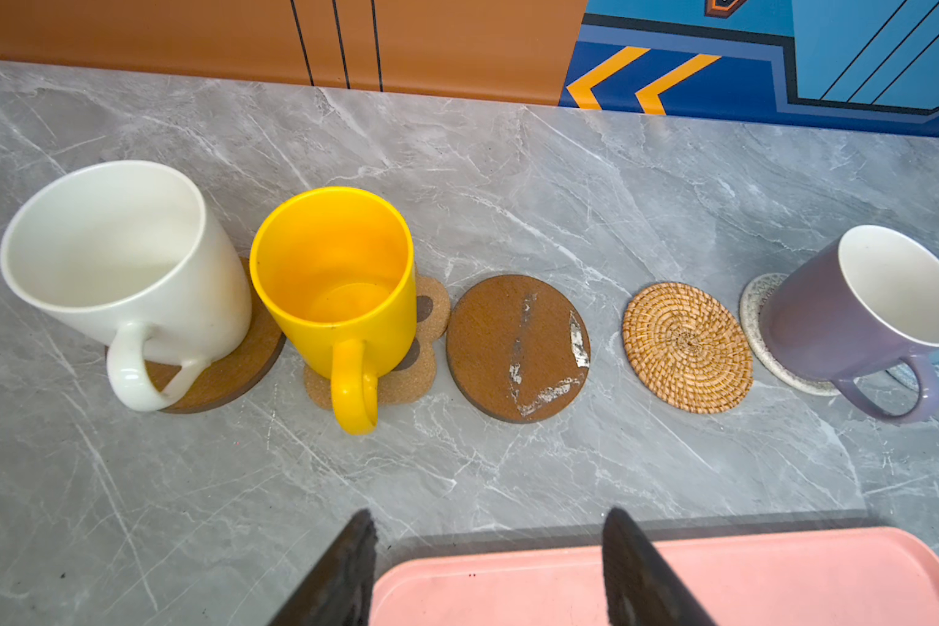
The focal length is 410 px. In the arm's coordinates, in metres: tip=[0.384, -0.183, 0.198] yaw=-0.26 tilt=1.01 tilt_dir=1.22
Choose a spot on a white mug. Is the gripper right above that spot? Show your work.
White mug: pixel (115, 251)
Going straight down, the gripper lands at: (440, 552)
Error right in the picture ≈ -0.195 m
Error up in the picture ≈ 0.138 m
Picture right, in the arm's axes = (cos(yaw), sin(yaw)) = (cos(-0.26), sin(-0.26)) = (0.966, -0.257)
Picture up, in the arm's axes = (-sin(yaw), cos(yaw)) = (0.257, 0.966)
Move = error right × picture right + error up × picture up = -0.195 × (0.966, -0.257) + 0.138 × (0.257, 0.966) = (-0.153, 0.183) m
Target = tip + move = (0.384, -0.183) + (-0.153, 0.183) = (0.231, 0.000) m
Length of the move = √((-0.153)² + 0.183²) = 0.239 m
Lined up (within 0.02 m)? 0.239 ≥ 0.02, so no
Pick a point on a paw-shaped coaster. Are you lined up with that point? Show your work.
Paw-shaped coaster: pixel (405, 384)
Going straight down, the gripper lands at: (440, 552)
Error right in the picture ≈ -0.031 m
Error up in the picture ≈ 0.095 m
Picture right, in the arm's axes = (cos(yaw), sin(yaw)) = (cos(-0.26), sin(-0.26)) = (0.966, -0.257)
Picture up, in the arm's axes = (-sin(yaw), cos(yaw)) = (0.257, 0.966)
Move = error right × picture right + error up × picture up = -0.031 × (0.966, -0.257) + 0.095 × (0.257, 0.966) = (-0.006, 0.100) m
Target = tip + move = (0.384, -0.183) + (-0.006, 0.100) = (0.378, -0.083) m
Length of the move = √((-0.006)² + 0.100²) = 0.100 m
Lined up (within 0.02 m)? 0.100 ≥ 0.02, so no
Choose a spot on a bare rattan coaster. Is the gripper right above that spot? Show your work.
Bare rattan coaster: pixel (686, 345)
Going straight down, the gripper lands at: (440, 552)
Error right in the picture ≈ 0.191 m
Error up in the picture ≈ 0.135 m
Picture right, in the arm's axes = (cos(yaw), sin(yaw)) = (cos(-0.26), sin(-0.26)) = (0.966, -0.257)
Picture up, in the arm's axes = (-sin(yaw), cos(yaw)) = (0.257, 0.966)
Move = error right × picture right + error up × picture up = 0.191 × (0.966, -0.257) + 0.135 × (0.257, 0.966) = (0.219, 0.081) m
Target = tip + move = (0.384, -0.183) + (0.219, 0.081) = (0.603, -0.102) m
Length of the move = √(0.219² + 0.081²) = 0.233 m
Lined up (within 0.02 m)? 0.233 ≥ 0.02, so no
